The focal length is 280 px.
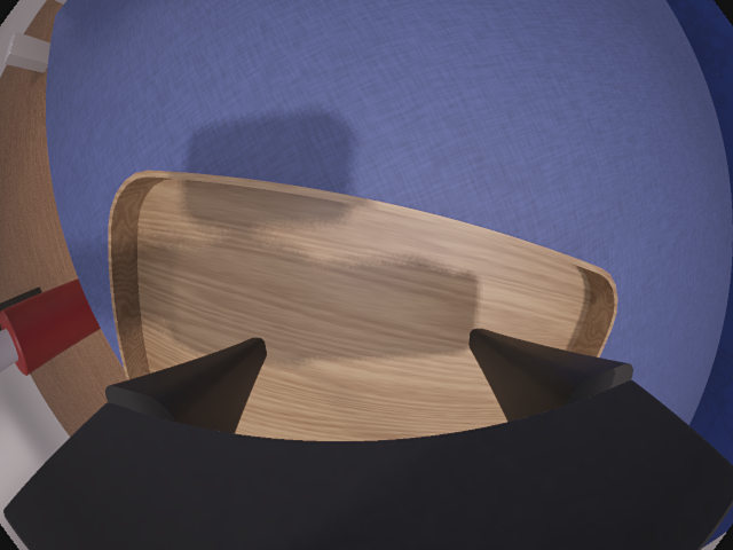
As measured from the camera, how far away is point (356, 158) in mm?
105

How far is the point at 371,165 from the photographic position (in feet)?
0.35

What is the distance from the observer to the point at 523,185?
0.11 metres

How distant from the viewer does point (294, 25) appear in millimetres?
87

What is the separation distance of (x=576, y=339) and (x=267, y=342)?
16.7 cm

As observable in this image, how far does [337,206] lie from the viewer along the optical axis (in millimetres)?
107

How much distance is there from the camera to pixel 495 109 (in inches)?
3.86

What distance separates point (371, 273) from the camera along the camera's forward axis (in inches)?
4.47

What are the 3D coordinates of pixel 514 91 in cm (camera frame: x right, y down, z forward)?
(6.9, -8.5, 9.5)

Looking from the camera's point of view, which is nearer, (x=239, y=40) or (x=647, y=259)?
(x=239, y=40)

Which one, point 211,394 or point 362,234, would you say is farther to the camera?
point 362,234

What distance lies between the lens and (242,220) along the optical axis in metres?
0.11

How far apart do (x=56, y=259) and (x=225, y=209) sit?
225.0 centimetres

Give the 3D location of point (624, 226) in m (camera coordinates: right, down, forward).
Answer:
(0.151, -0.029, 0.109)

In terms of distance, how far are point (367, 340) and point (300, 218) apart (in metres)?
0.06

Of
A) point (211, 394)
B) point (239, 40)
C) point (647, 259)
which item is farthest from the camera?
point (647, 259)

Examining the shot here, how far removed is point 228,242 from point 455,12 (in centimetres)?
15.5

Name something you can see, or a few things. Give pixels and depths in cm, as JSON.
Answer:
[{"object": "tray", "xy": [337, 301], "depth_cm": 11.7}]
